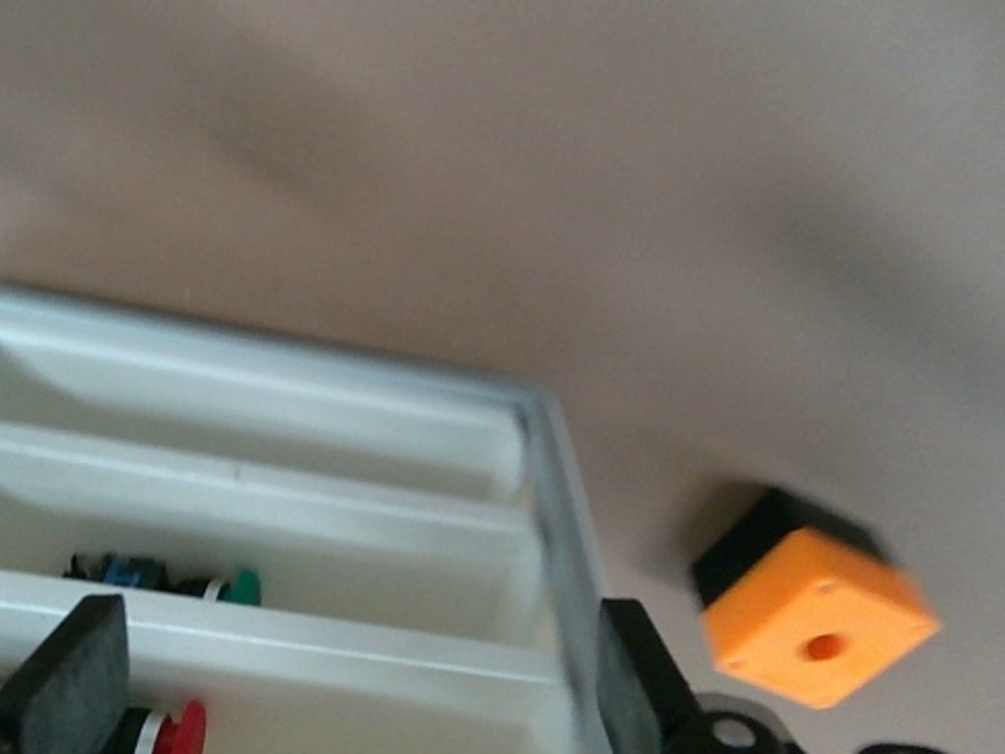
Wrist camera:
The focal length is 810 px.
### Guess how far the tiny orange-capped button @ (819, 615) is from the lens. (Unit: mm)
Approx. 379 millimeters.

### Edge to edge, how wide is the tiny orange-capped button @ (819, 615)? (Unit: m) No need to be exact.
Approx. 0.09 meters.

